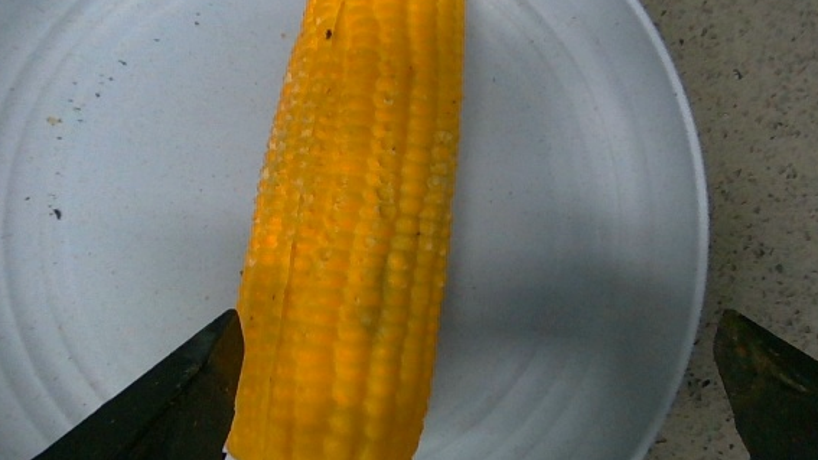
Q: Tell me the gap between the fingertips and the plate @ <132, 0>. I need it in metres. Just the number.
A: 0.143
